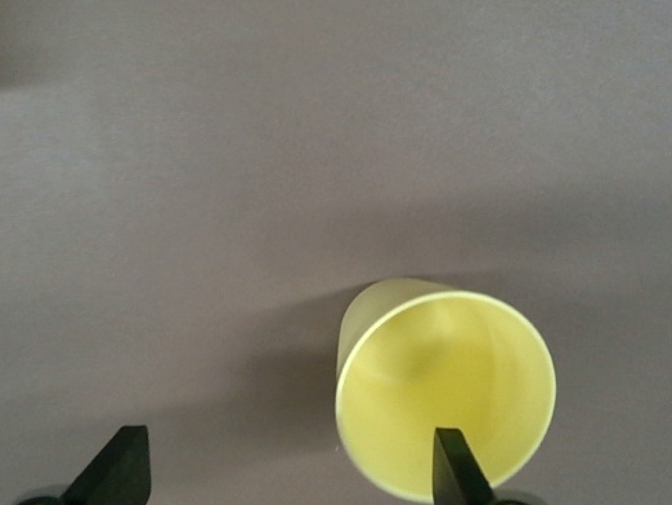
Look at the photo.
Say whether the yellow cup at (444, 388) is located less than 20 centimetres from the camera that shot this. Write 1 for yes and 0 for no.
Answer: 0
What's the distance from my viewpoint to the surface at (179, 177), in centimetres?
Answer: 24.6 centimetres
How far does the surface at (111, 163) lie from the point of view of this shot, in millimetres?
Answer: 242 millimetres
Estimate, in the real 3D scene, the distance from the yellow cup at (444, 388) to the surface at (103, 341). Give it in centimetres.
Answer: 16.3 centimetres
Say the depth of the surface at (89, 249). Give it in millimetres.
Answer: 246 millimetres
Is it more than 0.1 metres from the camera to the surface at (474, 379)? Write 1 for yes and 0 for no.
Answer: 1
